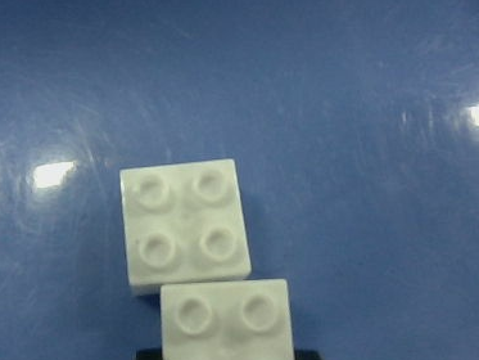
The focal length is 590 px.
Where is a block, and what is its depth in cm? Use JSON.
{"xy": [225, 329], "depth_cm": 14.4}
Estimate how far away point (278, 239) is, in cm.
17.6
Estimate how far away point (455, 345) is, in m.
0.167
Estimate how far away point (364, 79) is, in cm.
19.5
